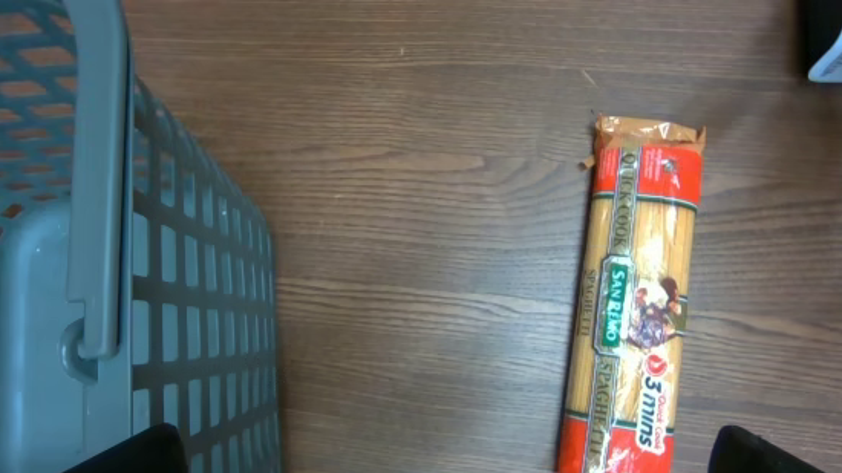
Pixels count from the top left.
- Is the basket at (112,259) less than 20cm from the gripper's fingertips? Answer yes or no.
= yes
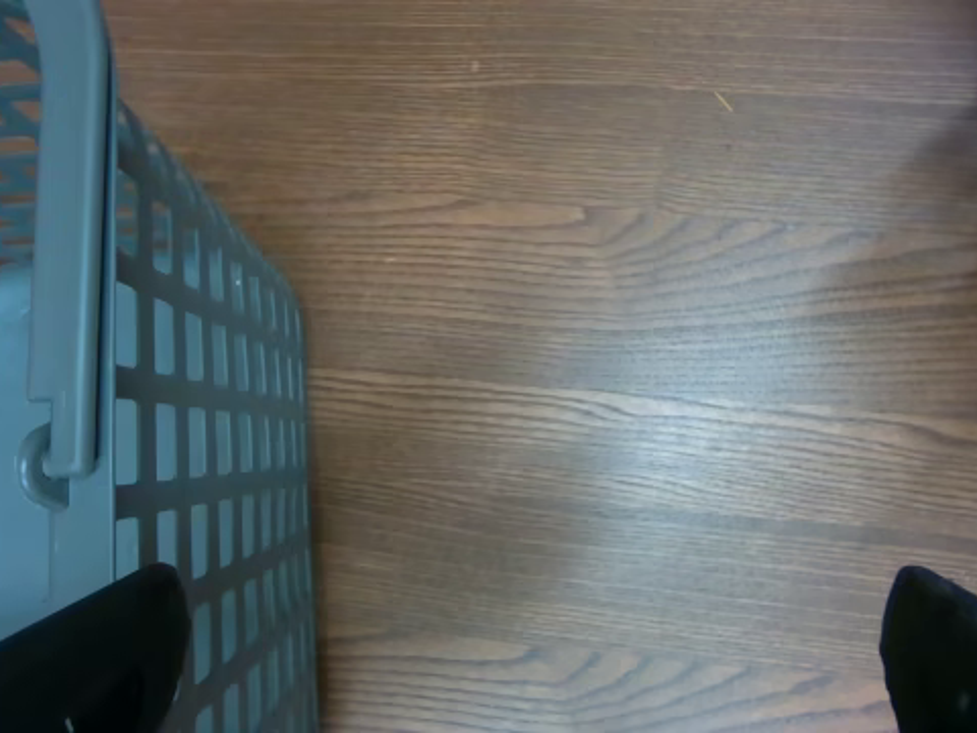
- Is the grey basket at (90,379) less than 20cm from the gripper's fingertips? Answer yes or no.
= yes
